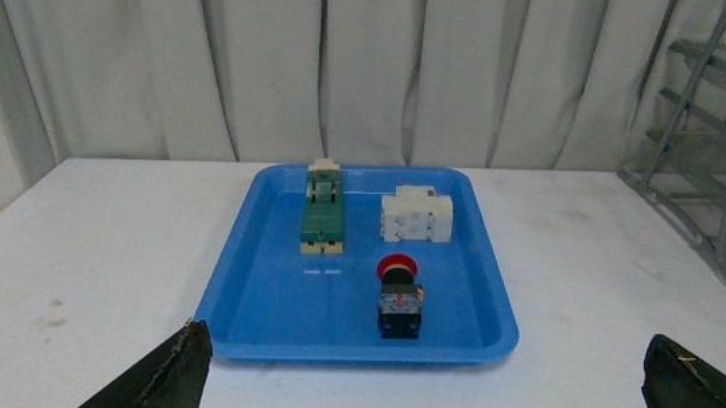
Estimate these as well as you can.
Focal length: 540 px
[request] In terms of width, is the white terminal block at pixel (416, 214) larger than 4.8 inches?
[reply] no
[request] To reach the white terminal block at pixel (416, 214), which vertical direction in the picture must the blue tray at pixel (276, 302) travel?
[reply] up
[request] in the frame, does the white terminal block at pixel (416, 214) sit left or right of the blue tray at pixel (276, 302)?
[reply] right
